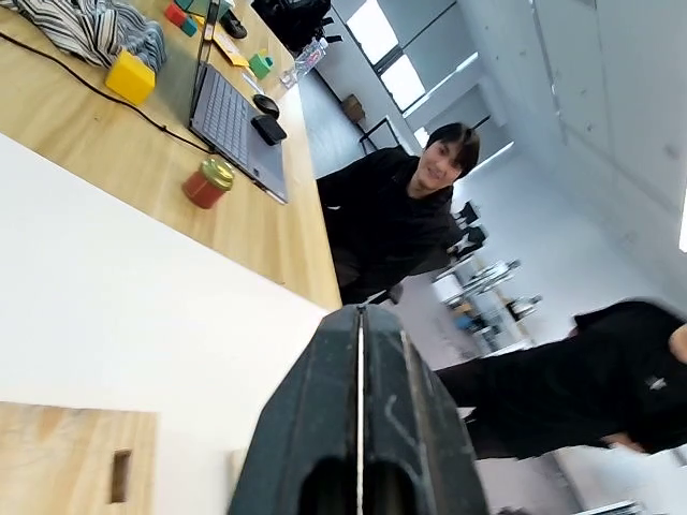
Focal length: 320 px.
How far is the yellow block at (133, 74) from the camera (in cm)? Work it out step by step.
Real span ~ 6.5 cm
Opposite edges: (120, 95), (142, 62)
Span in pixels = sqrt((142 - 120)**2 + (95 - 62)**2) = 40 px
Distance = focal length * real span / span in pixels = 320 * 6.5 / 40 = 52.0 cm
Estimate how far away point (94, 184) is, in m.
0.399
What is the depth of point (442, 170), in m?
1.043
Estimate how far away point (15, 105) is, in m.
0.368
